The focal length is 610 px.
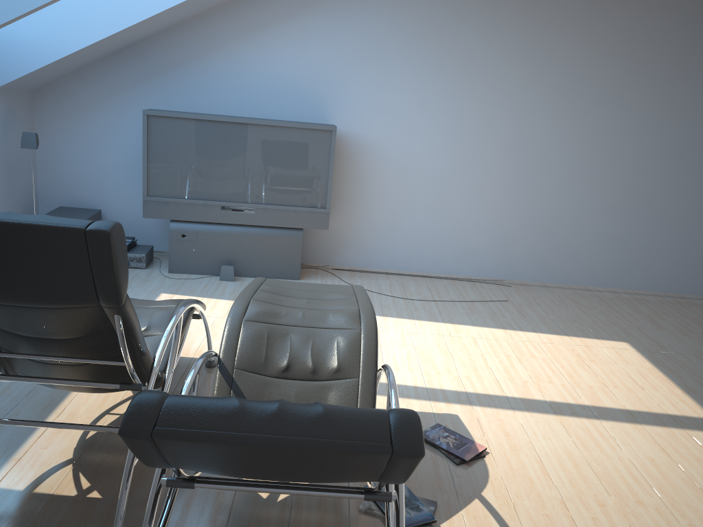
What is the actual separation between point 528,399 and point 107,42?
4390 millimetres

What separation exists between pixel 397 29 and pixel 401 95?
0.59 metres

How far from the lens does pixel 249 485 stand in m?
1.92

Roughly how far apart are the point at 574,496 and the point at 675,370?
2.08 metres

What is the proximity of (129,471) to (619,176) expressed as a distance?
5.36 meters

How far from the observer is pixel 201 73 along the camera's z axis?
5.70 metres

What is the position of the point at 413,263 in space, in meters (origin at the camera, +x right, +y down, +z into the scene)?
(0.63, 0.00, 6.22)

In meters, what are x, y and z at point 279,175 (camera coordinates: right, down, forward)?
(-0.65, -0.80, 5.53)

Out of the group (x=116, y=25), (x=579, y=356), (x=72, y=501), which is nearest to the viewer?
(x=72, y=501)

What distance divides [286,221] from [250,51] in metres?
1.62

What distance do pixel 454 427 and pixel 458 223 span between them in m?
3.08

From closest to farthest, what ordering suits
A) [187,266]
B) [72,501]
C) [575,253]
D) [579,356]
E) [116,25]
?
[72,501], [579,356], [116,25], [187,266], [575,253]

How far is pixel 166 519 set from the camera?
2.02 metres

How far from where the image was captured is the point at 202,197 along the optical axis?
5.51 m

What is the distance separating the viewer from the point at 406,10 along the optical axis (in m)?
5.58

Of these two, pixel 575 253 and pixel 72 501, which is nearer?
pixel 72 501

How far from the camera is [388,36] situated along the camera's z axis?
5.64 m

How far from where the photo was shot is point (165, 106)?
18.9 feet

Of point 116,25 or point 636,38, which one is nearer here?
point 116,25

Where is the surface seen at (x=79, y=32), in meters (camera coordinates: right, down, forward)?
(-2.21, -1.88, 4.95)

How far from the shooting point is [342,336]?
283 centimetres

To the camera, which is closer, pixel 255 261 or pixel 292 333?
pixel 292 333

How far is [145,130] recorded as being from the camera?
208 inches
